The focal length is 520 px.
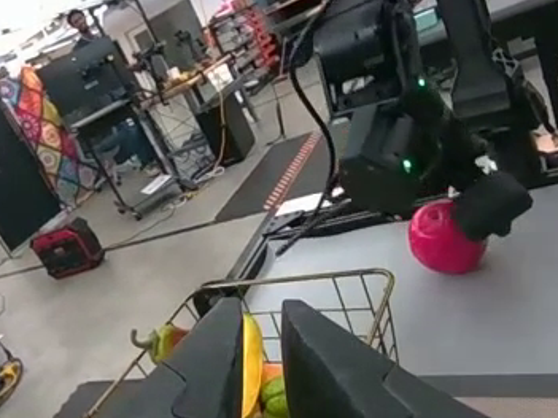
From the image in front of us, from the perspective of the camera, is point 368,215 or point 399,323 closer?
point 399,323

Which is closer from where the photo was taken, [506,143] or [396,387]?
[396,387]

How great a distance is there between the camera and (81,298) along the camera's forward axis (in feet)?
10.837

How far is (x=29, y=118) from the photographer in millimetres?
4862

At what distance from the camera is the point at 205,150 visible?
4768 mm

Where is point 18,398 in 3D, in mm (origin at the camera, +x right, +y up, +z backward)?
(-1335, -970, -2453)

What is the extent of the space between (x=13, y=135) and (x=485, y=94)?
5054mm

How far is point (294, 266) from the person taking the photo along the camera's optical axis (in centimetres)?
74.9

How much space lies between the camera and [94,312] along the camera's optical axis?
3.009m

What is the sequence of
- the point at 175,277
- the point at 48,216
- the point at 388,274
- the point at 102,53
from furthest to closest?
the point at 48,216
the point at 102,53
the point at 175,277
the point at 388,274

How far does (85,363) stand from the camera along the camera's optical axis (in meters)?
2.507

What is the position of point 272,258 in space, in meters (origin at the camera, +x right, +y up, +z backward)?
(-0.012, -0.077, -0.801)

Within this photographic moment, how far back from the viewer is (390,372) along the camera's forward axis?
0.073m

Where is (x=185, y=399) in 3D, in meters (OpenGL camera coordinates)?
(-0.012, -0.024, -0.062)

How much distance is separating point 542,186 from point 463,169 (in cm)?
22.9

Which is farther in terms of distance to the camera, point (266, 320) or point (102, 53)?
point (102, 53)

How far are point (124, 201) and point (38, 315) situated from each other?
1427 millimetres

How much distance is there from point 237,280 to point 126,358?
6.117 ft

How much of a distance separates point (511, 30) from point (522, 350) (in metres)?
0.713

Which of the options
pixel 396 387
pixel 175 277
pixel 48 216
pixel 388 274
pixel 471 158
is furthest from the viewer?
pixel 48 216

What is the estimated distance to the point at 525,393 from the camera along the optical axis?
1.370 ft

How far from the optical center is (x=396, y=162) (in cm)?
41.3

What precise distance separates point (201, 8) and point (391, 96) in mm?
5215
